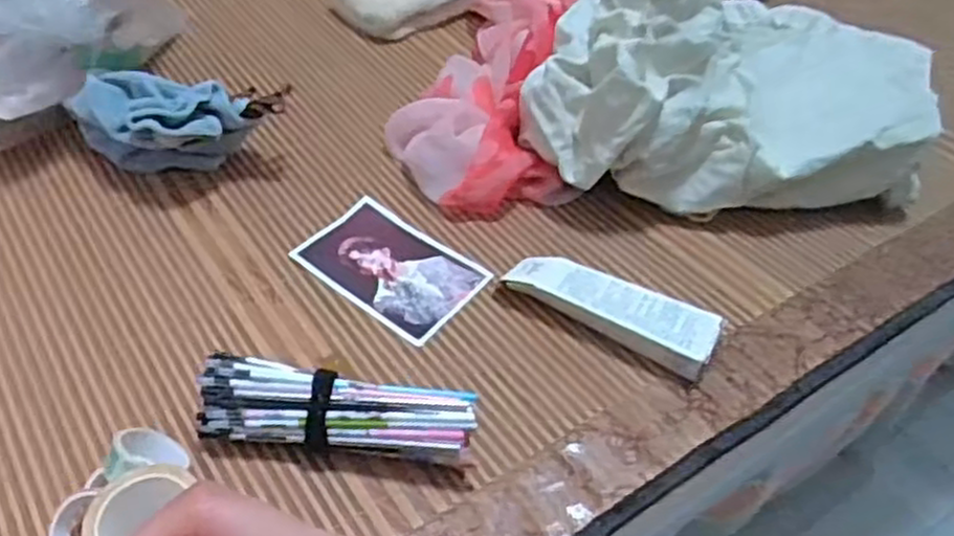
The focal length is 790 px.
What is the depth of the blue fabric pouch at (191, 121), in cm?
52.8
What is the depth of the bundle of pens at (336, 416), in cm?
39.4
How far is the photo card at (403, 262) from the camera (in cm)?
49.4
